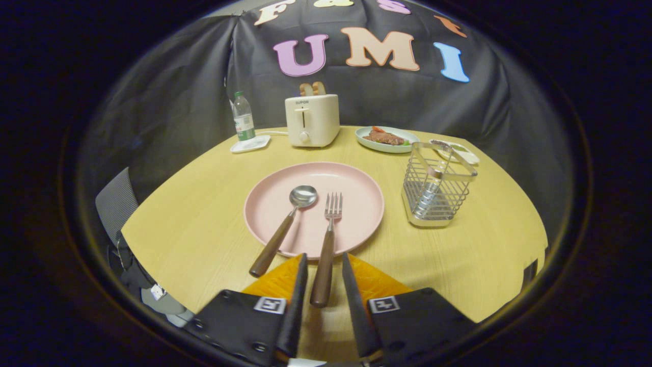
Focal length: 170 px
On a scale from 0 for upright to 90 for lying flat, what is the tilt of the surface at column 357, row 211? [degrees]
About 81 degrees.

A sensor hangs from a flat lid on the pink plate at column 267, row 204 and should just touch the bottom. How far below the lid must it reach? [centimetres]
About 2.6 cm.

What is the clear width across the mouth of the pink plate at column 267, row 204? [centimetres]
About 20.3 cm.

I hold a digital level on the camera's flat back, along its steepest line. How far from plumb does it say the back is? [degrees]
About 38 degrees.

